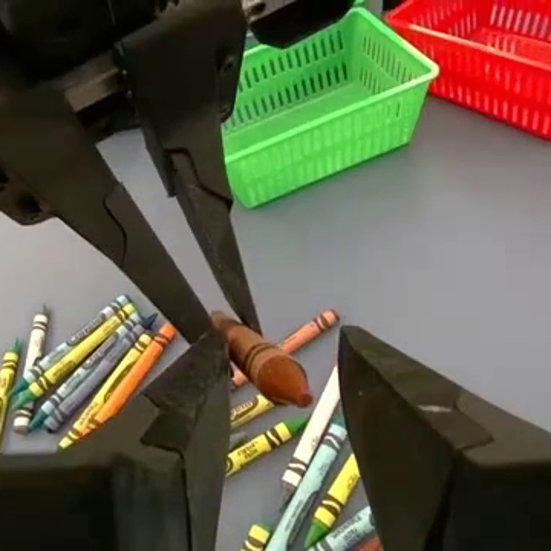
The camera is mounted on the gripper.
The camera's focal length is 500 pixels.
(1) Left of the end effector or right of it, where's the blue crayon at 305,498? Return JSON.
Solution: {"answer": "right"}
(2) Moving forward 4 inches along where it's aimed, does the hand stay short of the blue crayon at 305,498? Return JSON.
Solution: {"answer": false}
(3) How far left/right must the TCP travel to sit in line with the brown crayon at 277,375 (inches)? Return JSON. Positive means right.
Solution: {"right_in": -0.1}
